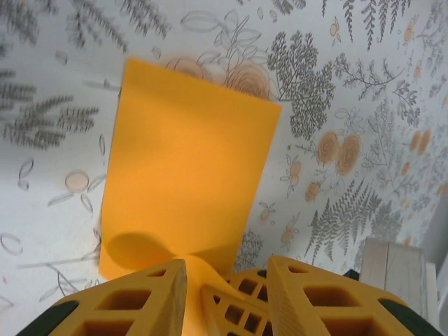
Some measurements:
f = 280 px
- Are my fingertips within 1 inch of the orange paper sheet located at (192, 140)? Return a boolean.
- false
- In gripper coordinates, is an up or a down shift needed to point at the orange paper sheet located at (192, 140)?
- up
